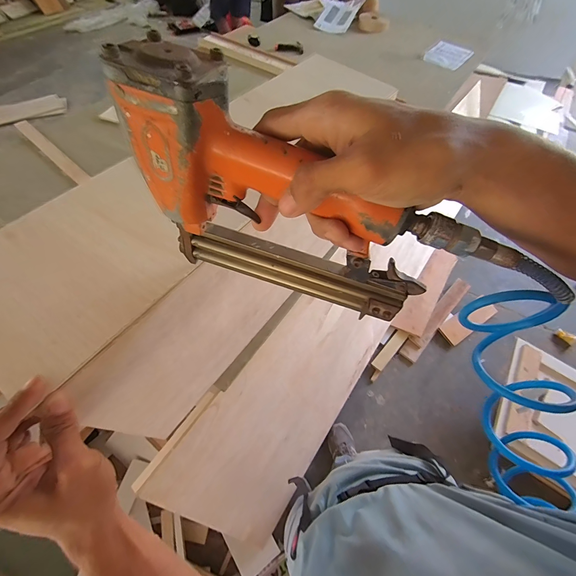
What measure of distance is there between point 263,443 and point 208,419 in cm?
27.4

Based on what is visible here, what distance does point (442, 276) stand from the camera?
5.639 feet

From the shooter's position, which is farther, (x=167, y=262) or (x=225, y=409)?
(x=225, y=409)

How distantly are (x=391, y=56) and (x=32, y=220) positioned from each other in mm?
1799

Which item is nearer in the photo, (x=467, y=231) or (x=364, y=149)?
(x=364, y=149)

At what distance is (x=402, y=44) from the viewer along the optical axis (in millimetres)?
1502

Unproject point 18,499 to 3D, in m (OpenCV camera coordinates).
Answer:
(-0.190, 0.149, 0.205)

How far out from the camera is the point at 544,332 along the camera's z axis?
1.505 metres

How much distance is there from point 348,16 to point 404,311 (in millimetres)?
1755

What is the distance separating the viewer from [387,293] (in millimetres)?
257

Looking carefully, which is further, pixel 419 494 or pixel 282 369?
pixel 282 369

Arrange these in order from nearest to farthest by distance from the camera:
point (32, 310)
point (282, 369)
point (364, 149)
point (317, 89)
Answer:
1. point (364, 149)
2. point (32, 310)
3. point (317, 89)
4. point (282, 369)

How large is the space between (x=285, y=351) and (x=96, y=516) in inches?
29.02

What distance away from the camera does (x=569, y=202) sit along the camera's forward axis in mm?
187

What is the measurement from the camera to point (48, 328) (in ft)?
0.848

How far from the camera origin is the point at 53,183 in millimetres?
1018

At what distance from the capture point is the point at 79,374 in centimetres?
25.3

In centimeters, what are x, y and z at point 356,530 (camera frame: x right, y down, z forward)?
(8.5, 30.3, 36.4)

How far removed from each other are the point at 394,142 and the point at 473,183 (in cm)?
6.8

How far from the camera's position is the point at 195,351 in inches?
17.49

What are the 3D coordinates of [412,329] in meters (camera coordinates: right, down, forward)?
(0.650, 0.217, 1.518)

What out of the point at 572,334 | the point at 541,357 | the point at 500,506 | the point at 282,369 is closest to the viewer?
the point at 500,506

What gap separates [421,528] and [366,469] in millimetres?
170
